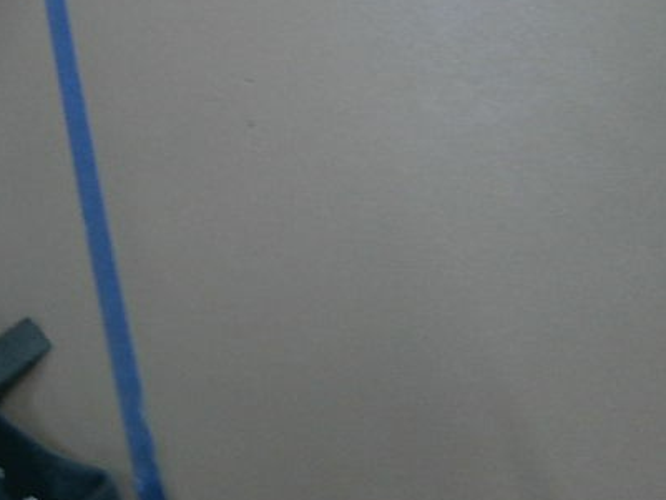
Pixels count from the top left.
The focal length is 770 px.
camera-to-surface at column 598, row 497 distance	0.269 metres
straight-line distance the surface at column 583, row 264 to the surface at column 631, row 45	0.093 metres
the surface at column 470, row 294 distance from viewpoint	0.291 metres
